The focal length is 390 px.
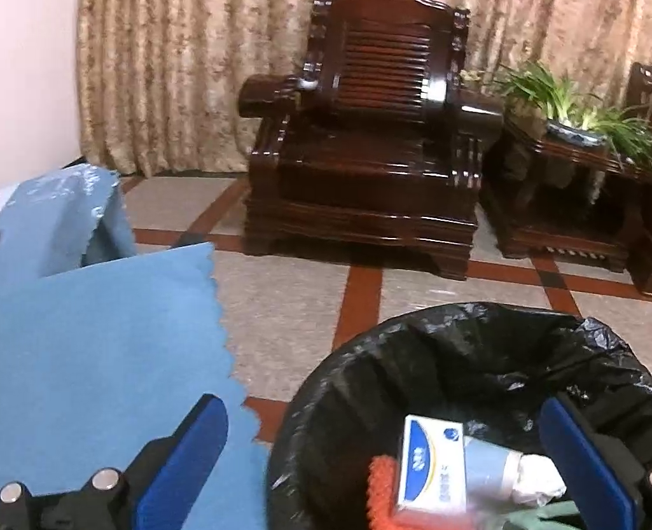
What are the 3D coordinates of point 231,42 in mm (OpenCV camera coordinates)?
(-543, -1183, 1810)

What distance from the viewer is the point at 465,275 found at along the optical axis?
4.421 feet

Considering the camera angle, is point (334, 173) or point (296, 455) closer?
point (296, 455)

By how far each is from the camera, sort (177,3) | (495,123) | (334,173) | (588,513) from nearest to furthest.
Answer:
(588,513) → (495,123) → (334,173) → (177,3)

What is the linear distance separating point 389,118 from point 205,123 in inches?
42.10

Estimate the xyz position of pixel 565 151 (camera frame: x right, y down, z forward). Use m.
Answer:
(0.856, -0.438, 1.196)

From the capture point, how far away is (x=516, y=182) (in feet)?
4.866

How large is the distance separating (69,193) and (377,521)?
2.876ft

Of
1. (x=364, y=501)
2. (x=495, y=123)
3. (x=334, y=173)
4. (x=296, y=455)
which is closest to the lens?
(x=296, y=455)

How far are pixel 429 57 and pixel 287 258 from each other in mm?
1067

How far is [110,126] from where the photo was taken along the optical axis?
2081 millimetres

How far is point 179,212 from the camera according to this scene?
1761 mm

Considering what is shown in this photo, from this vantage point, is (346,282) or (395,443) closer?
(395,443)

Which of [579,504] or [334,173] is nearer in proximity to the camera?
[579,504]

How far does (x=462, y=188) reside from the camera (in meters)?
1.171

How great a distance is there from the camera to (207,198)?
188.7 cm

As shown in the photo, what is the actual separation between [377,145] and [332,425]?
4.371 feet

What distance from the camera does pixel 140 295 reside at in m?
0.418

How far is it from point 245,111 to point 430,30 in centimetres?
94.0

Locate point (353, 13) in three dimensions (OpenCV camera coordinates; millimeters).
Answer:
(80, -1147, 1519)

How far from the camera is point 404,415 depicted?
0.349 meters

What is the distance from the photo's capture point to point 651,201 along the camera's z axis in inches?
48.32

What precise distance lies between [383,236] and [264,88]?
24.62 inches
